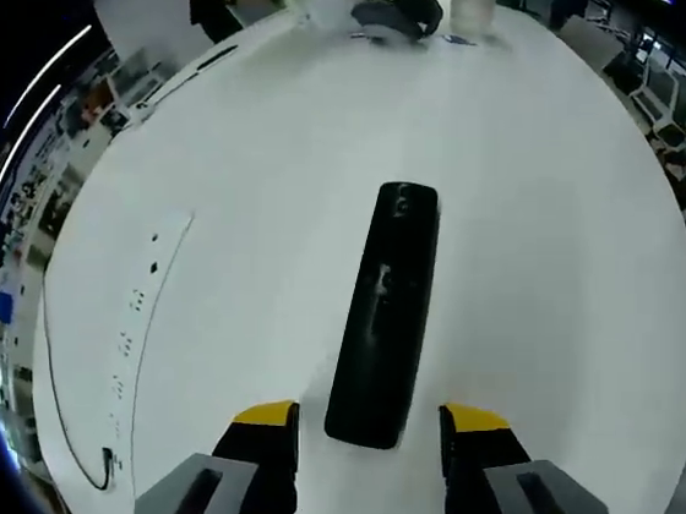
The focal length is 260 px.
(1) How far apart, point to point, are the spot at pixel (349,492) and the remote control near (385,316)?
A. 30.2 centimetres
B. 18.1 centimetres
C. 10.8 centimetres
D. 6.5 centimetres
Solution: C
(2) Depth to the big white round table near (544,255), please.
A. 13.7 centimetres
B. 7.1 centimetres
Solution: A
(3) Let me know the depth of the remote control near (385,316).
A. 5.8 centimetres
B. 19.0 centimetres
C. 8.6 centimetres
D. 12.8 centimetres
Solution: D
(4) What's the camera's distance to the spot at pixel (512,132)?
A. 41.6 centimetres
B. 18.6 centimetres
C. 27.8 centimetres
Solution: B
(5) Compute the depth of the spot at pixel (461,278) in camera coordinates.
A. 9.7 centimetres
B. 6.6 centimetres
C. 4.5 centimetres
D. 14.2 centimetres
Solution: D
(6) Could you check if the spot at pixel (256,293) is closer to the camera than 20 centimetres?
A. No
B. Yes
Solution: B
